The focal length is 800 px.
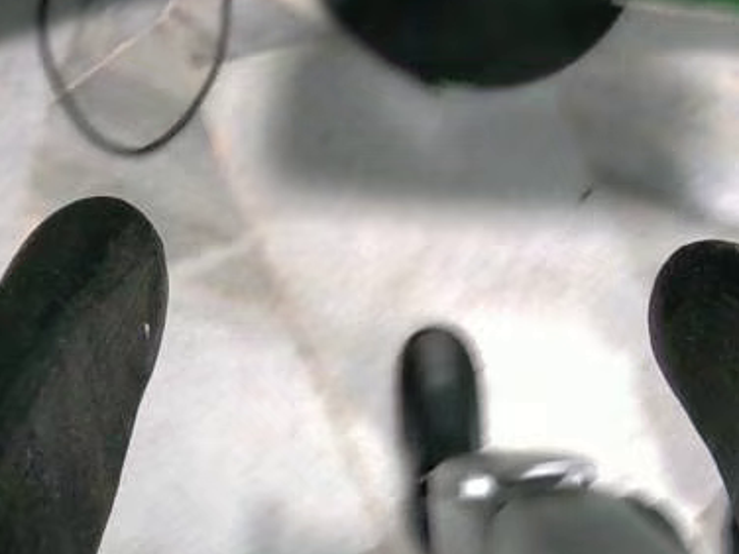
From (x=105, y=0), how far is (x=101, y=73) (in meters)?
0.063

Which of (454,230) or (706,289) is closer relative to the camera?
(706,289)

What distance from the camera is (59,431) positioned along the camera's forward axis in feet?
0.230

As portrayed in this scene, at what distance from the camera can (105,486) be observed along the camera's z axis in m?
0.085

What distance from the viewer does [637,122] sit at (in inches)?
26.17

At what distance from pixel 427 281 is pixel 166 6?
324 millimetres

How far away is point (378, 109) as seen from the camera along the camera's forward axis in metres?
0.663

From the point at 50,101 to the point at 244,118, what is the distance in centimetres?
16.4

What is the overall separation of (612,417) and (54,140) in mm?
520

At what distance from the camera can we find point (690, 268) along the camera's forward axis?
0.321 ft

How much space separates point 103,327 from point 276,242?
1.933 ft

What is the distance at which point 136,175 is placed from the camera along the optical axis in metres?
0.664

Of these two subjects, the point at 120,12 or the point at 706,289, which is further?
the point at 120,12

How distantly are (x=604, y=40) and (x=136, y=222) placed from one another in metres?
0.638

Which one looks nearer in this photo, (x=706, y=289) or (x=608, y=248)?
(x=706, y=289)

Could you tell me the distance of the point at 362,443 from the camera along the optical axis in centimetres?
65.4

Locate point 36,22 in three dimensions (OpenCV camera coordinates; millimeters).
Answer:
(-282, -215, 657)

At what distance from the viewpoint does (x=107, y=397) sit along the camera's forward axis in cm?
8.3

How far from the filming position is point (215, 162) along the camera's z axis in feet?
2.192

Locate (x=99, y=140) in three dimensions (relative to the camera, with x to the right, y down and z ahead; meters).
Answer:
(-0.226, -0.114, 0.661)

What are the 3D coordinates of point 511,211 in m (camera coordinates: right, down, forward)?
(0.119, -0.055, 0.667)
